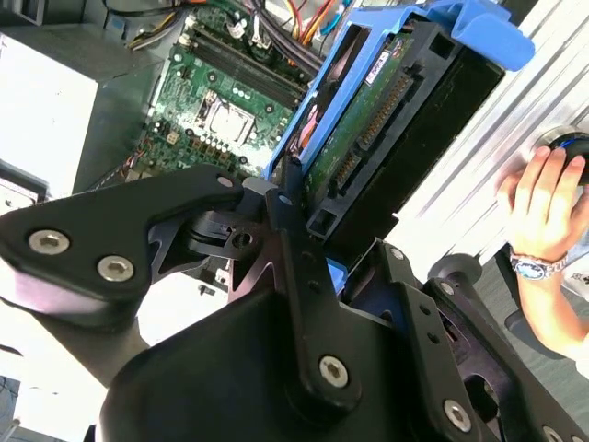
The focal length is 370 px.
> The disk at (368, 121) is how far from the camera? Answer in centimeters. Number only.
11.4
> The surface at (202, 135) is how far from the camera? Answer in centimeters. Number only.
45.4
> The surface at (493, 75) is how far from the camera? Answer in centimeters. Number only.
10.0
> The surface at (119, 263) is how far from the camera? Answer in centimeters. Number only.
6.9
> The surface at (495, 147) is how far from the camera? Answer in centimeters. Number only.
46.2
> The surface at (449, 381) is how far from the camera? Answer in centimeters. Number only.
7.5
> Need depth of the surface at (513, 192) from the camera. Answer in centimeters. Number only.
46.2
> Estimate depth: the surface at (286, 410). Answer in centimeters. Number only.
6.2
